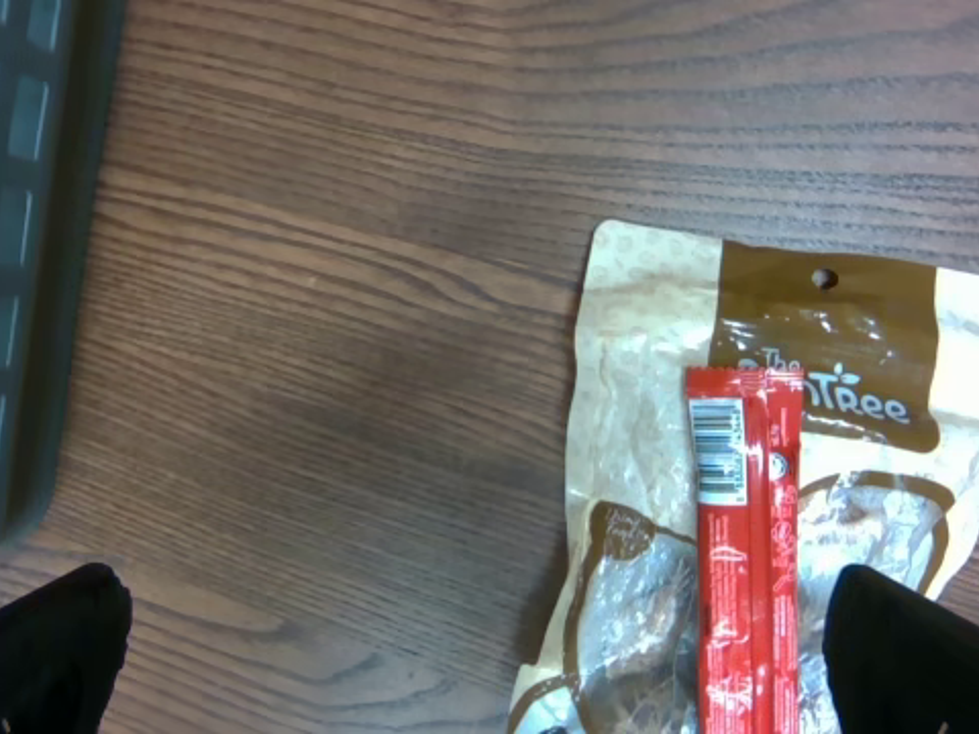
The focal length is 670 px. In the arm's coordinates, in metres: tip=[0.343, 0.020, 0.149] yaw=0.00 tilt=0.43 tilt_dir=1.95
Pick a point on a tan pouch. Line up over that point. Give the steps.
Tan pouch: pixel (926, 345)
Going straight down, the gripper lands at: (532, 435)
Gap right in the image ≈ 0.127 m
Gap up in the image ≈ 0.036 m
Image right, in the arm's axes = (cos(yaw), sin(yaw)) = (cos(0.00), sin(0.00)) = (1.000, 0.000)
Image up, in the arm's axes = (-sin(yaw), cos(yaw)) = (0.000, 1.000)
Move = gap right * image right + gap up * image up = 0.127 * (1.000, 0.000) + 0.036 * (0.000, 1.000) = (0.127, 0.036) m
Goal = tip + move = (0.343, 0.020) + (0.127, 0.036) = (0.470, 0.056) m
Length of the move = sqrt(0.127^2 + 0.036^2) = 0.132 m
Lined up before moving (within 0.02 m)? 0.132 >= 0.02, so no
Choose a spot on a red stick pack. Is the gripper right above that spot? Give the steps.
Red stick pack: pixel (745, 400)
Going straight down, the gripper lands at: (532, 435)
Gap right in the image ≈ 0.067 m
Gap up in the image ≈ 0.018 m
Image right, in the arm's axes = (cos(yaw), sin(yaw)) = (cos(0.00), sin(0.00)) = (1.000, 0.000)
Image up, in the arm's axes = (-sin(yaw), cos(yaw)) = (0.000, 1.000)
Move = gap right * image right + gap up * image up = 0.067 * (1.000, 0.000) + 0.018 * (0.000, 1.000) = (0.067, 0.018) m
Goal = tip + move = (0.343, 0.020) + (0.067, 0.018) = (0.410, 0.038) m
Length of the move = sqrt(0.067^2 + 0.018^2) = 0.069 m
Lined up (within 0.02 m)? 0.069 >= 0.02, so no
